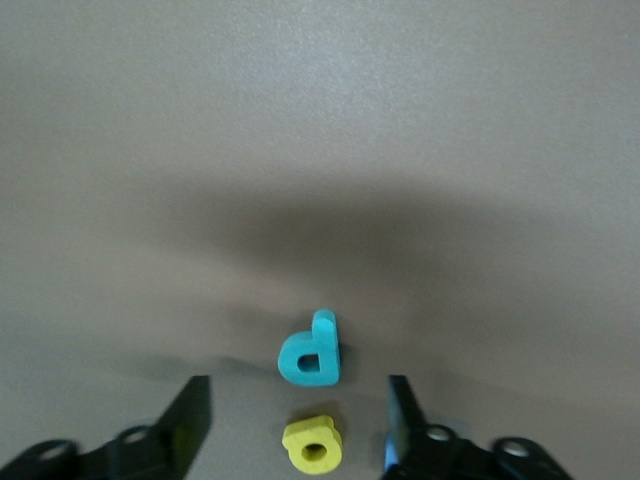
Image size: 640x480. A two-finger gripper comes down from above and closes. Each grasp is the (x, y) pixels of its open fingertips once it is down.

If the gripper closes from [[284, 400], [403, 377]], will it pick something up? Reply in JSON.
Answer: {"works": false, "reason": "slips"}

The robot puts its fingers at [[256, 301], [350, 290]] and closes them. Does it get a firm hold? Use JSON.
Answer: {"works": false, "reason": "misses"}

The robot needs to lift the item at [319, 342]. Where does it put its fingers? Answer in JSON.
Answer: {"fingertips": [[228, 348], [393, 354]]}

